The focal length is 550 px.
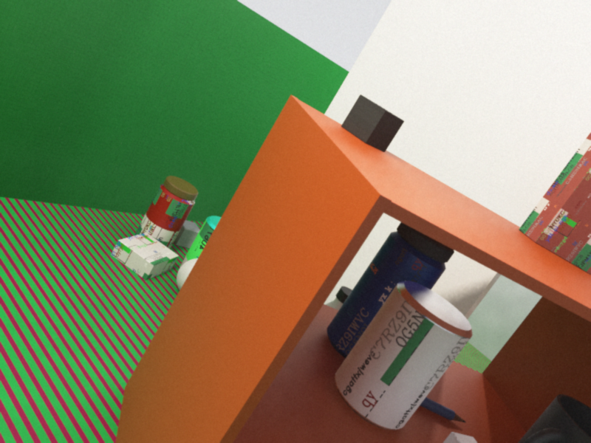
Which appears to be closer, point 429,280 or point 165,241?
point 429,280

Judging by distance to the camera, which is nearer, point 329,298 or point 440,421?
point 440,421

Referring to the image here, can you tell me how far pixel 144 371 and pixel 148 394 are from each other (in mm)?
63

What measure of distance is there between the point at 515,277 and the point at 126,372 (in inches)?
19.76

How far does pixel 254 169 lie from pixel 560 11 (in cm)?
49.9

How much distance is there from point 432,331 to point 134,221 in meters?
0.74

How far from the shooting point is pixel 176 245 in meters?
1.05

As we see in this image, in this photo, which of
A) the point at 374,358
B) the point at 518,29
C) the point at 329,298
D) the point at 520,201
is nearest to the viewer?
the point at 374,358

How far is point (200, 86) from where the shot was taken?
4.305 ft

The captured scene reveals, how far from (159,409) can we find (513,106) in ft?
1.96

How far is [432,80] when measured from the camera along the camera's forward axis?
2.846 ft

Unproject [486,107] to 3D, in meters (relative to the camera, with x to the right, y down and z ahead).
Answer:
(0.272, -0.163, 0.791)

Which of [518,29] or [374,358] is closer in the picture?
[374,358]

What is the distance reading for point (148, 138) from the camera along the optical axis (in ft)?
4.26

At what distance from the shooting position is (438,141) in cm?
83.5

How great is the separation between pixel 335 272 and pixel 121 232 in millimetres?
760

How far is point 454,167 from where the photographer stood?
807 mm

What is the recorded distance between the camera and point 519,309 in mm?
1445

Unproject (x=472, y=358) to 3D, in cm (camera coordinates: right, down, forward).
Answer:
(44.9, 34.8, 140.8)

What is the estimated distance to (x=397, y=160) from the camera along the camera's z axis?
1.780 ft

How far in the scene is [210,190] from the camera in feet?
5.09

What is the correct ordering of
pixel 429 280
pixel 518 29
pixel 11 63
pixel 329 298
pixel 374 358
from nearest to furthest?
pixel 374 358 → pixel 429 280 → pixel 518 29 → pixel 329 298 → pixel 11 63

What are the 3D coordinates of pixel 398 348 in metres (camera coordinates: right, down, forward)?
(0.083, 0.103, 0.446)
